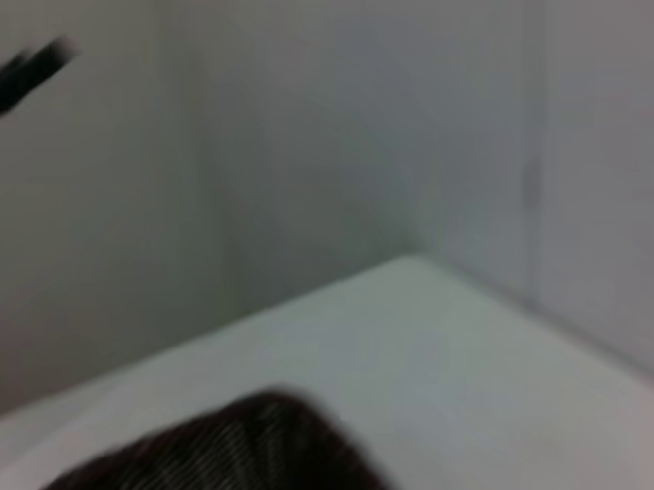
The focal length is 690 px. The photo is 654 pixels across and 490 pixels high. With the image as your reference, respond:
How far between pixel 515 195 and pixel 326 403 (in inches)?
10.48

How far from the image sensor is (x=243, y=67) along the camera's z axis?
104.0cm

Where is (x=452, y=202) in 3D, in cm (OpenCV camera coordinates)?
(13.6, -4.6, 74.4)

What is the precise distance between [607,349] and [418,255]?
25.8 cm

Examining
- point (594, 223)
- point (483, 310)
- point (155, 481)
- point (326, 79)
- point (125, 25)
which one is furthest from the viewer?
point (125, 25)

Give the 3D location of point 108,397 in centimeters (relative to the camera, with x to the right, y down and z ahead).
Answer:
(-20.0, 14.0, 64.2)

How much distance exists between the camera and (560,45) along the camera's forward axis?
550mm

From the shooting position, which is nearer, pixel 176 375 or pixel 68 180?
pixel 176 375

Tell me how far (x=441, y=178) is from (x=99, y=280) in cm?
75.1

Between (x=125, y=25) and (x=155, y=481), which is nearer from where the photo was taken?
(x=155, y=481)

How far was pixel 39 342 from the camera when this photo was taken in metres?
1.23

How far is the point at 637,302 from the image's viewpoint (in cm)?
58.0

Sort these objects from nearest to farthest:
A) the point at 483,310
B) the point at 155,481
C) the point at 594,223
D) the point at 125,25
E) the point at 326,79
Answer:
the point at 155,481
the point at 594,223
the point at 483,310
the point at 326,79
the point at 125,25

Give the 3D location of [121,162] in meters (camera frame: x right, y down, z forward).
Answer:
(-0.352, -0.142, 1.206)

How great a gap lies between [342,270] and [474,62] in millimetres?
456

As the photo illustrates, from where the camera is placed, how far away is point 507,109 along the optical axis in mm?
625

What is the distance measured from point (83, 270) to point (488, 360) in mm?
832

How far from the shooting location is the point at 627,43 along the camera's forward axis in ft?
1.64

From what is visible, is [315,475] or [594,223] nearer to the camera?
[315,475]

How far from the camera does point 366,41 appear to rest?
30.11 inches

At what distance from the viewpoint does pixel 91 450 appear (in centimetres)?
58.1

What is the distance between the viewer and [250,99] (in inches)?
41.86

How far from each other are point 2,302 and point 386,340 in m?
0.77
